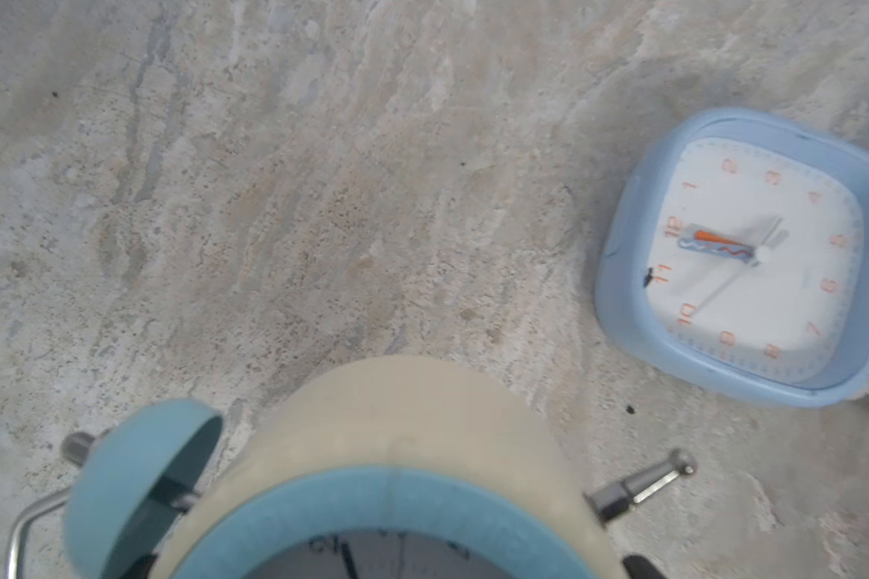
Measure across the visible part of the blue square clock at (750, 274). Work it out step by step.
Physical size ≈ 9.2 cm
Endpoints: (712, 389), (801, 126)
Size in pixels = sqrt((801 - 712)^2 + (389 - 126)^2) = 278 px
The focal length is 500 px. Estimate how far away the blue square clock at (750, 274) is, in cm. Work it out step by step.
Depth = focal length * physical size / size in pixels = 500 * 9.2 / 278 = 16.5 cm
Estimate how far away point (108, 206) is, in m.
0.191
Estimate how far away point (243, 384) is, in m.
0.194
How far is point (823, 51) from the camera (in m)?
0.224
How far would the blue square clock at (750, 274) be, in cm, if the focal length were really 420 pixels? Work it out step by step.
Depth = focal length * physical size / size in pixels = 420 * 9.2 / 278 = 13.9 cm
